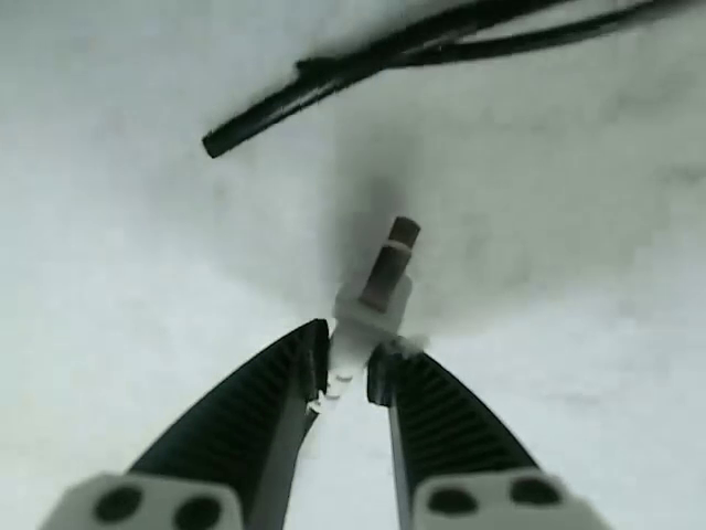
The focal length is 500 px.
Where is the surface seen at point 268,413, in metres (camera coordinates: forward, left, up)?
(0.096, 0.015, -0.030)

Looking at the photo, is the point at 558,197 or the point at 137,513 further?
the point at 558,197

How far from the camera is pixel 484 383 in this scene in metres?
0.146

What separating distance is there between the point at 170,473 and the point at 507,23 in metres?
0.103

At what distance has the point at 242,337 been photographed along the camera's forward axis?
0.138m

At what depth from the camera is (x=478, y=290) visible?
13.1 cm

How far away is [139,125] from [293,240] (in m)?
0.043

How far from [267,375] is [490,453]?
47 mm

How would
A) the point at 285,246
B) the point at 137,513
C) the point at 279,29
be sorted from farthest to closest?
the point at 285,246
the point at 279,29
the point at 137,513

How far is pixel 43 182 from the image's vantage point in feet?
0.383

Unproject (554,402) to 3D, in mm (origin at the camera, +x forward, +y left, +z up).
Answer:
(150, -62, -43)

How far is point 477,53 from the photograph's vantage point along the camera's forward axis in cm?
10.2

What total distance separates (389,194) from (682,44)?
0.067m

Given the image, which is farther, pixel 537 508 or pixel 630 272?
pixel 630 272

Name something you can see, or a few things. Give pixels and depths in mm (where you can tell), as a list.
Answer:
- black wire (331,77)
- small white two-prong plug (376,293): 115 mm

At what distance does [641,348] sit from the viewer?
0.140 meters

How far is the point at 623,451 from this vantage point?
0.523 ft

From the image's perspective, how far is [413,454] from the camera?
9.0 cm
